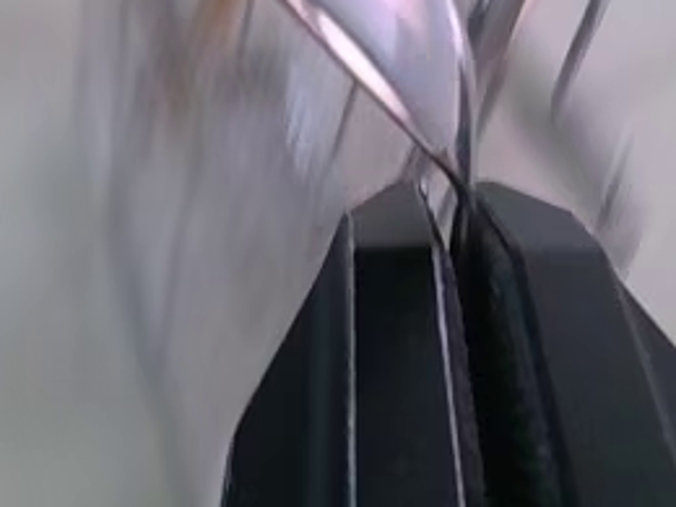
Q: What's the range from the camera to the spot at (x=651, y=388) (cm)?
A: Looks like 6.8 cm.
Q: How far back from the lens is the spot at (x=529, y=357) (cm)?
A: 6.9 cm.
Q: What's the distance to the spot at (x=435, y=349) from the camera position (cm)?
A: The depth is 7.0 cm.
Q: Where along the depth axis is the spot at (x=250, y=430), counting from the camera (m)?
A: Around 0.069 m.
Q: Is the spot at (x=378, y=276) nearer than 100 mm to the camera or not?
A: yes
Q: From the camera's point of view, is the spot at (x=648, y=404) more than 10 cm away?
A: no
